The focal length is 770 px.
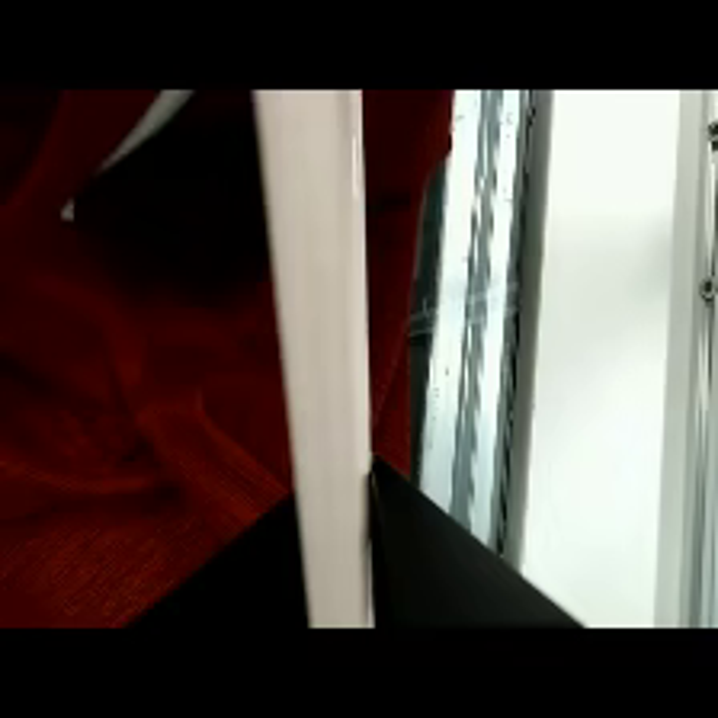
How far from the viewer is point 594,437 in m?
0.32

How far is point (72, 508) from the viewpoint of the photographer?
25.4 cm

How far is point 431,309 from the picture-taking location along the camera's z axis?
30.8cm

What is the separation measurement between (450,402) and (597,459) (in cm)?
6.6

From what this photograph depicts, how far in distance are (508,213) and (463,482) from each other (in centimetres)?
11.1

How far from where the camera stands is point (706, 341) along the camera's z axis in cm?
32.8

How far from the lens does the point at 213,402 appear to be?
0.24 meters

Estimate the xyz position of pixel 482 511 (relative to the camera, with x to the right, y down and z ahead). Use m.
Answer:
(0.058, 0.056, 0.305)

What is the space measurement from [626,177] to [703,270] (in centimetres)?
5.2

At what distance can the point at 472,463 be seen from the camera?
306 millimetres

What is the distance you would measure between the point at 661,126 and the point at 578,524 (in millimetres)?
173

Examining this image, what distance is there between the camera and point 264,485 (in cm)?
24.0

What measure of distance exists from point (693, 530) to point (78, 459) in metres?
0.25

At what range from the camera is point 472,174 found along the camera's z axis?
1.031ft

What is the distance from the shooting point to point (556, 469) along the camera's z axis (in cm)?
31.1

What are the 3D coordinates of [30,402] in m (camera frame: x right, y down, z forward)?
(-0.099, 0.010, 0.250)

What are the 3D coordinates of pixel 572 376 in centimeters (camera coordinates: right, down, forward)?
(9.7, 0.3, 31.5)

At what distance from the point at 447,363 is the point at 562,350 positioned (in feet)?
0.16
